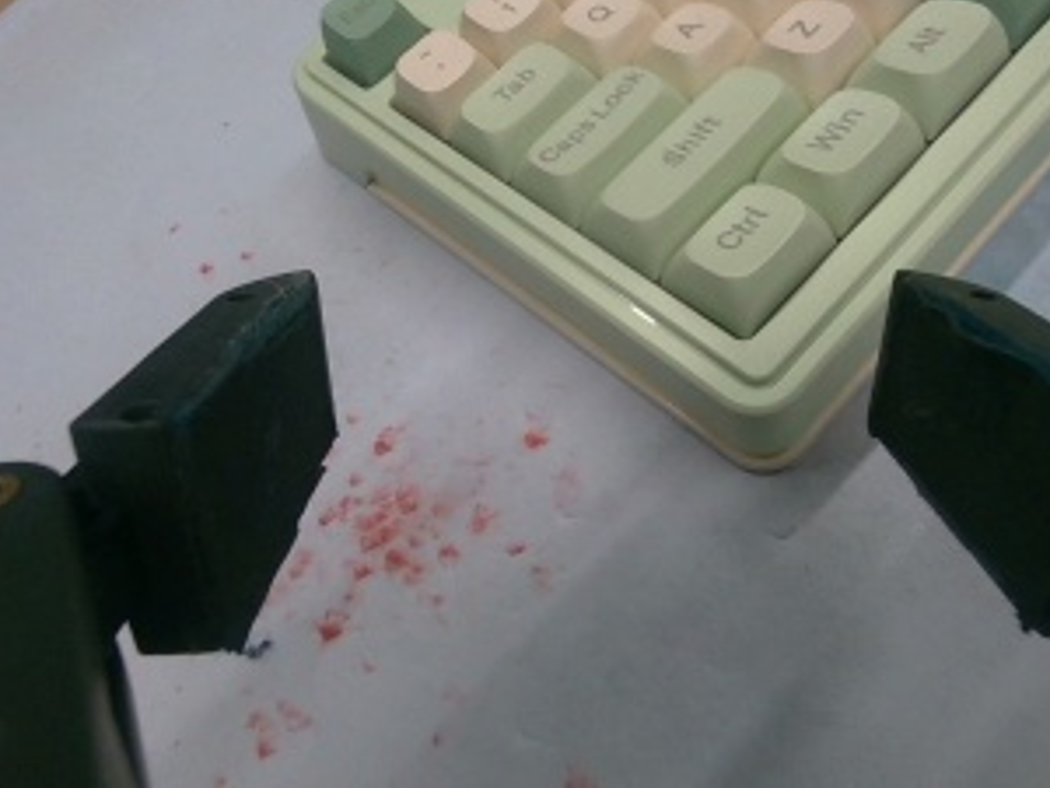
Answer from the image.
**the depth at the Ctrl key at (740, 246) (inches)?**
4.5 inches

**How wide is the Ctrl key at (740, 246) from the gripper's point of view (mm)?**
22 millimeters

